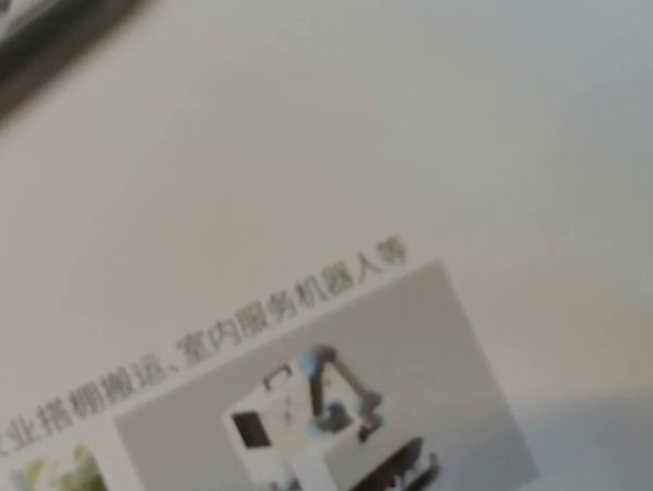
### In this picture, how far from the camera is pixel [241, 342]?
4.7 inches, roughly.

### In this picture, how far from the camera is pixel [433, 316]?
4.7 inches, roughly.

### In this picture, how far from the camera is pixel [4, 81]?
4.6 inches, roughly.

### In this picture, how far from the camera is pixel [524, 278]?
4.8 inches, roughly.

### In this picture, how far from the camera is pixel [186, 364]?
4.7 inches, roughly.

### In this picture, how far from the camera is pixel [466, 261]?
4.8 inches, roughly.

